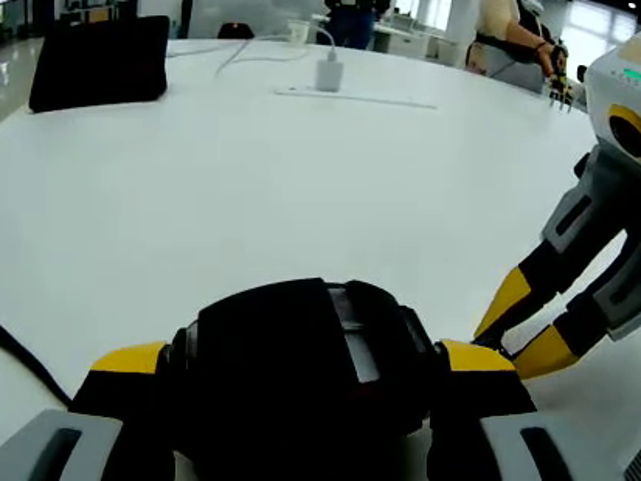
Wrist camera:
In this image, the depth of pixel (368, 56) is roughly 89.1 cm.
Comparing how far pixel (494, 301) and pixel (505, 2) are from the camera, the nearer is pixel (494, 301).
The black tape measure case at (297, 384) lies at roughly 6.9 cm from the camera.
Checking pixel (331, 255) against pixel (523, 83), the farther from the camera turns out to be pixel (523, 83).
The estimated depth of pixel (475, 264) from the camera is 23.5 cm.
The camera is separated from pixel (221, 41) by 82.4 cm.
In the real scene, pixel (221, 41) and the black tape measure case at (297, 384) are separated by 102.4 cm, point to point.
